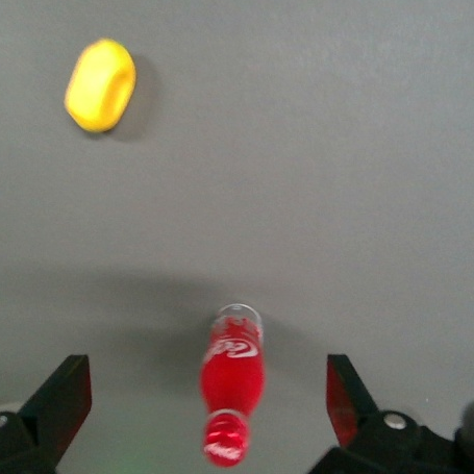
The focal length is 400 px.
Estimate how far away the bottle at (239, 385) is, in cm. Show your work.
Actual span ≈ 4.7 cm
Edges: (200, 385), (264, 385)
Apparent span = 264 - 200 = 64 px
Depth = focal length × actual span / apparent span = 400 × 4.7 / 64 = 29.4 cm
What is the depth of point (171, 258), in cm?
42.0
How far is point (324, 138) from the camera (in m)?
0.393
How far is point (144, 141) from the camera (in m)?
0.399
